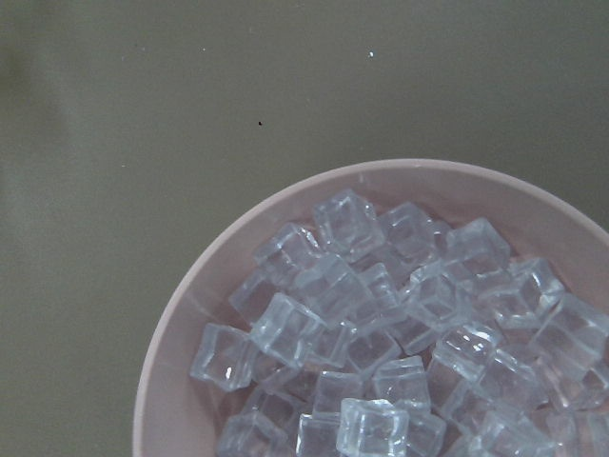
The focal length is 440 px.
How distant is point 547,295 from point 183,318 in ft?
0.50

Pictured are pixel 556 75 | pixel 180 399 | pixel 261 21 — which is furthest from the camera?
pixel 261 21

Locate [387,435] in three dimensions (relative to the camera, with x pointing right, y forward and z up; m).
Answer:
(0.036, 0.194, -0.090)

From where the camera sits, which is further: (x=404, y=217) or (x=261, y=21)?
(x=261, y=21)

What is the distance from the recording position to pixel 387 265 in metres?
0.20

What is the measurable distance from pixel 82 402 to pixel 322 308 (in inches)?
6.81

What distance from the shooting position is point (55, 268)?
11.05 inches

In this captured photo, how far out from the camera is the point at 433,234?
203 millimetres

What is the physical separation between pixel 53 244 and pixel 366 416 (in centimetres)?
22.0

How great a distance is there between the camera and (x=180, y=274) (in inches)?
10.71

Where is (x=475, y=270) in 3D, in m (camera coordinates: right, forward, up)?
(0.076, 0.199, -0.018)

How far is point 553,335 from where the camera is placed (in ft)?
0.61

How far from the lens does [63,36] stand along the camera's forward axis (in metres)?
0.30

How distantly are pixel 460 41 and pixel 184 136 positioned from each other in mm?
182

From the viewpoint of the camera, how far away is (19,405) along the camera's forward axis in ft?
0.89

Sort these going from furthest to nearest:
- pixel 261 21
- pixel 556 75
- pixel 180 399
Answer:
pixel 261 21
pixel 556 75
pixel 180 399

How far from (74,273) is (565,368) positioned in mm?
273

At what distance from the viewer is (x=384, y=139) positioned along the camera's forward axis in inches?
10.59

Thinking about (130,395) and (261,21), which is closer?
(130,395)

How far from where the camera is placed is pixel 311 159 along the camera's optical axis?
0.894 ft

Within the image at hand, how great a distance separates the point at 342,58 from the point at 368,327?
17.1 centimetres

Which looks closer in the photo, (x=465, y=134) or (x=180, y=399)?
(x=180, y=399)

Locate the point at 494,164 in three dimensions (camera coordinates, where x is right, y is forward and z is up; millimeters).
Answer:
(111, 260, 39)
